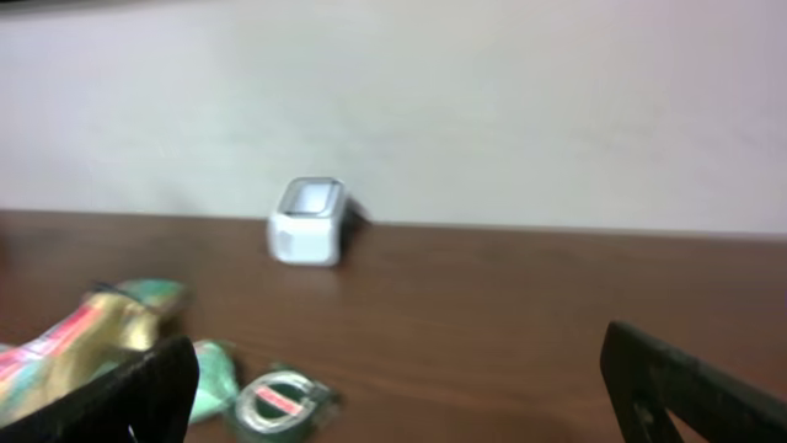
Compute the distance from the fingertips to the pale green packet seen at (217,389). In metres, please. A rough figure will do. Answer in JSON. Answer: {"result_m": 0.28}
